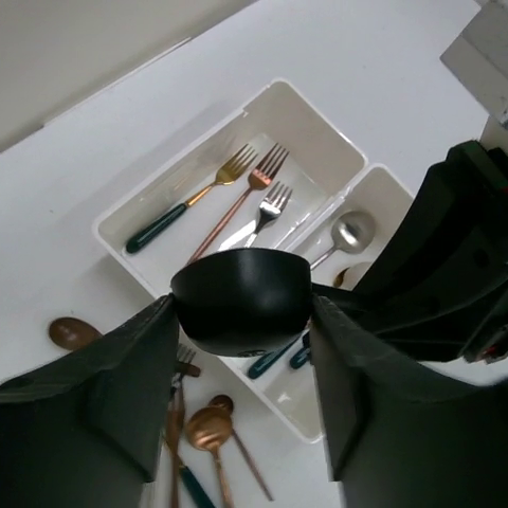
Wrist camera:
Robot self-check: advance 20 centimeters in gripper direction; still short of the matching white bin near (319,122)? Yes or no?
Yes.
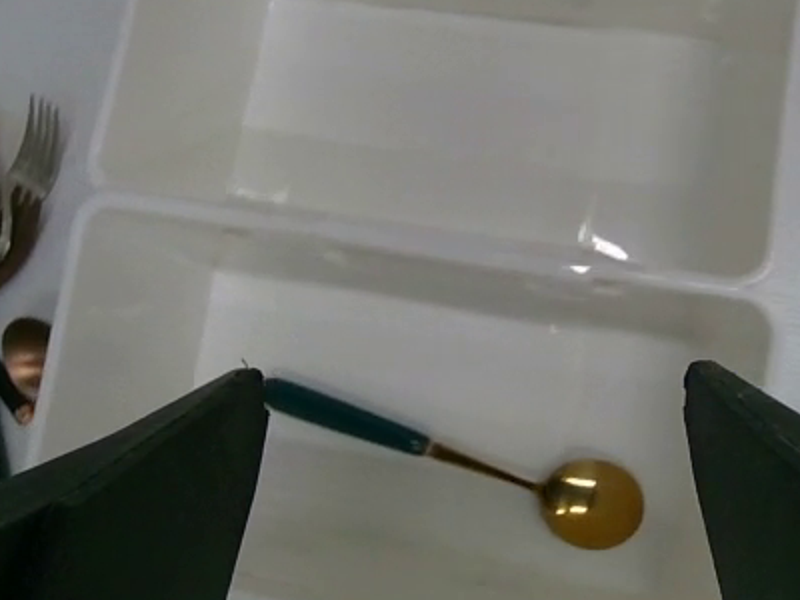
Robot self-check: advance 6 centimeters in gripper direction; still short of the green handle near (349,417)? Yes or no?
Yes.
